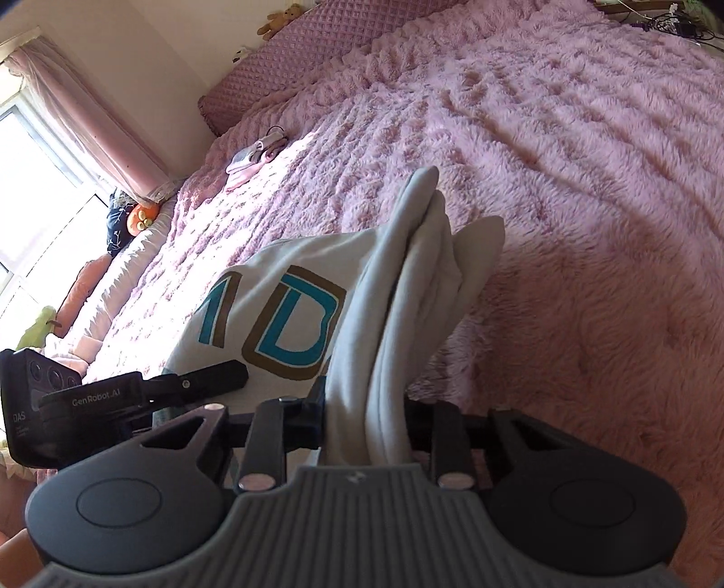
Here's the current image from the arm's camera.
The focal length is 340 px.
### How far would I have to move to get from the spot at pixel (350, 142) to the spot at pixel (134, 208) in a straight line? Report lengths in m. Answer in a sentence.
Measured in 3D, the distance from the spot at pixel (350, 142) to the spot at pixel (134, 208) is 1.4 meters.

### How do the spot at pixel (350, 142) and the spot at pixel (154, 78) compare, which is closer to the camera? Answer in a sentence.
Of the spot at pixel (350, 142) and the spot at pixel (154, 78), the shallower in depth is the spot at pixel (350, 142).

### Tell me the distance from the viewpoint to the spot at pixel (115, 106). Report lengths in m. Answer in a sentence.
The spot at pixel (115, 106) appears at a camera distance of 1.2 meters.

### From where the camera stands, is the spot at pixel (607, 182) or the spot at pixel (421, 267) closer? Answer in a sentence.
For the spot at pixel (607, 182) versus the spot at pixel (421, 267), closer to the camera is the spot at pixel (421, 267).

### What is the direct line distance between the spot at pixel (115, 106) and the spot at pixel (607, 182)? Report lengths in m. Answer in a sentence.
The segment joining the spot at pixel (115, 106) and the spot at pixel (607, 182) has a length of 2.1 meters.

